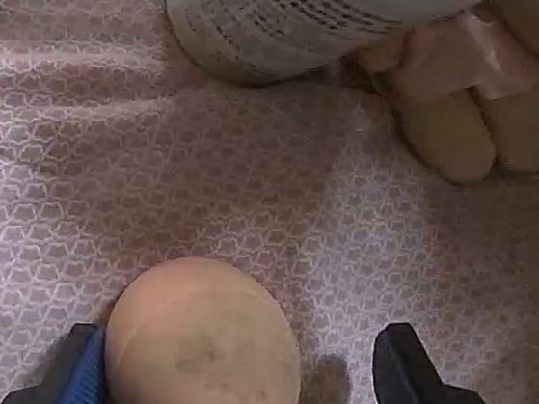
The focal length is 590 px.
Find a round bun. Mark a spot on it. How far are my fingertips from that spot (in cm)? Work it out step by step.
Where the fingertips would meet: at (246, 331), depth ≈ 13.1 cm
Round bun: at (203, 368), depth ≈ 9.9 cm
Ahead = object depth − fingertip depth = 9.9 − 13.1 = -3.2 cm
Right of the fingertips ≈ -0.7 cm
Down from the fingertips ≈ -0.1 cm
Straight-line distance = √(ahead² + right² + down²) = √((-3.2)² + (-0.7)² + (-0.1)²) = 3.3 cm
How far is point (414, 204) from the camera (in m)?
0.154
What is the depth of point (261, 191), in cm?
13.9
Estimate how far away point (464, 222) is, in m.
0.159
